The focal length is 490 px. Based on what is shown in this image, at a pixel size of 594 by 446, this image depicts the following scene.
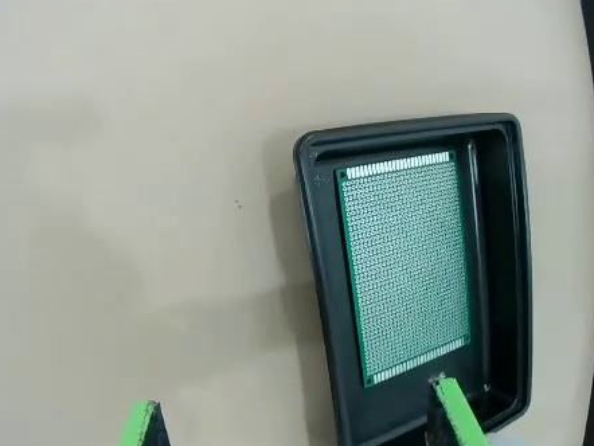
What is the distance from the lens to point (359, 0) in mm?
234

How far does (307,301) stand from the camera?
23.3 centimetres

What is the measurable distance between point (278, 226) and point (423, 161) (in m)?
0.090

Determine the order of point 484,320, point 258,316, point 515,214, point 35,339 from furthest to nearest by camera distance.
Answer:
point 484,320 > point 515,214 > point 258,316 > point 35,339

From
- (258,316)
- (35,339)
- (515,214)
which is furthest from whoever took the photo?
(515,214)

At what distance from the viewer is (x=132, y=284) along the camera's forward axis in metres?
0.197

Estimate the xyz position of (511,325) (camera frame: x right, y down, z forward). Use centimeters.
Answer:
(12.9, 6.1, 26.8)

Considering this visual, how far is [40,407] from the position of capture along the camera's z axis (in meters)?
0.181

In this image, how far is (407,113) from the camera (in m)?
0.251

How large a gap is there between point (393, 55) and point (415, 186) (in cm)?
7.1

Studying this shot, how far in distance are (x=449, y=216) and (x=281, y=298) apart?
0.355 ft

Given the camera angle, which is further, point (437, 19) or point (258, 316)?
point (437, 19)

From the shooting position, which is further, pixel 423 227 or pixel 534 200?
pixel 534 200

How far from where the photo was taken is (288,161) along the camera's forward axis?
22.4 cm

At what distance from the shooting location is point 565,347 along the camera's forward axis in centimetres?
33.3

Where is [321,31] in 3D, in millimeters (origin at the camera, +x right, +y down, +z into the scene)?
(12, -94, 227)

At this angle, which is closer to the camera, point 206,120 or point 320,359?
point 206,120

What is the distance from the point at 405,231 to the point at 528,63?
0.513 ft

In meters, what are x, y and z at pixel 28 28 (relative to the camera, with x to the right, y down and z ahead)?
(-0.111, -0.082, 0.170)

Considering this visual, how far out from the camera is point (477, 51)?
0.888 feet

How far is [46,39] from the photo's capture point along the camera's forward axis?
174mm

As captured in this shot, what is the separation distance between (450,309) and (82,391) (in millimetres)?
203

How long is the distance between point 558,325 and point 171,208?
292mm
